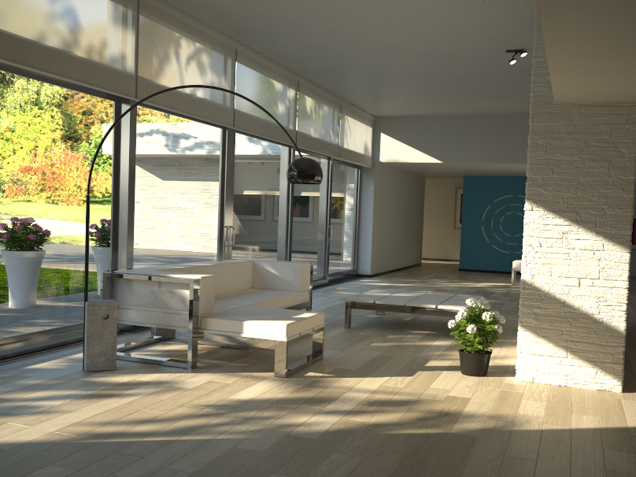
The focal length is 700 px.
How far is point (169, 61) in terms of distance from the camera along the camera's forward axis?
21.7 ft

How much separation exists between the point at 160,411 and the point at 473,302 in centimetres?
241

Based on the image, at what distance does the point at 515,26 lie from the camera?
6915 mm

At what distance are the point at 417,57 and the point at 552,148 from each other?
384cm

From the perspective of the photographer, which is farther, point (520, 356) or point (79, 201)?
point (79, 201)

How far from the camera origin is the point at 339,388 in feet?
14.9

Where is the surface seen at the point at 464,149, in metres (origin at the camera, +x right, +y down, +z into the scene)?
(2.65, -1.60, 12.70)

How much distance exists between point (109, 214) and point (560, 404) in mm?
3975

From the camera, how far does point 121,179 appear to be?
20.2 ft

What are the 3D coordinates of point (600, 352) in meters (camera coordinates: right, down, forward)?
(1.93, 0.78, 4.78)

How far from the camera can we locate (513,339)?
677 cm

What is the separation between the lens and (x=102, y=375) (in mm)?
4621

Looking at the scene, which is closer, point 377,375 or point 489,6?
point 377,375

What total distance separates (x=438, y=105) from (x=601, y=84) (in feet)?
25.1

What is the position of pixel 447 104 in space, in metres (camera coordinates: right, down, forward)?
(2.13, -2.21, 11.58)

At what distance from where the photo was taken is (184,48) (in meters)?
6.86

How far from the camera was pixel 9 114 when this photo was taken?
4988mm

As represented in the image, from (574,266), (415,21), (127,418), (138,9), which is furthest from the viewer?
(415,21)

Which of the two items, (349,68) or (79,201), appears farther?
(349,68)

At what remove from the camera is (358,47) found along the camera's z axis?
7980mm

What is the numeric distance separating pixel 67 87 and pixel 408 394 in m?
3.55

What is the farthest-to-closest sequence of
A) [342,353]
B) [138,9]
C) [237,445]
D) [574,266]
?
[138,9]
[342,353]
[574,266]
[237,445]

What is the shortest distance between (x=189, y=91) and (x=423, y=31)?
2.47 m
